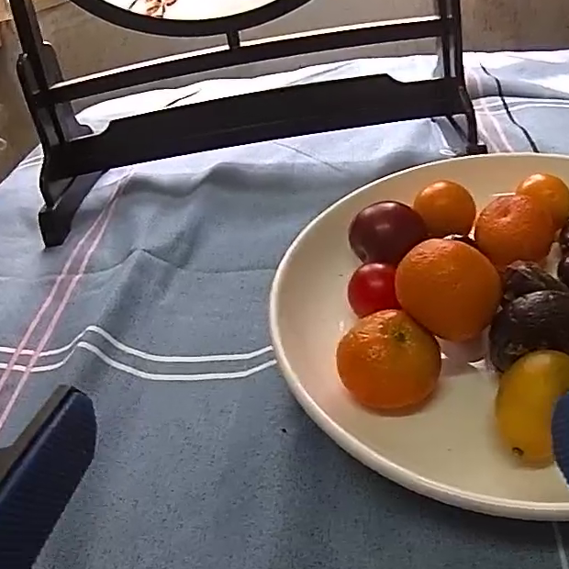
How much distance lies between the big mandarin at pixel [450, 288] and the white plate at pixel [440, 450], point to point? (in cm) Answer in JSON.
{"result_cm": 6.5}
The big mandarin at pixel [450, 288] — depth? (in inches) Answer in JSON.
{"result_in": 8.7}
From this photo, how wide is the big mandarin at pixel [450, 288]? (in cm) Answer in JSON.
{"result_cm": 4.4}
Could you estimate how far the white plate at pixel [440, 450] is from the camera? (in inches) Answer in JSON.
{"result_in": 8.1}
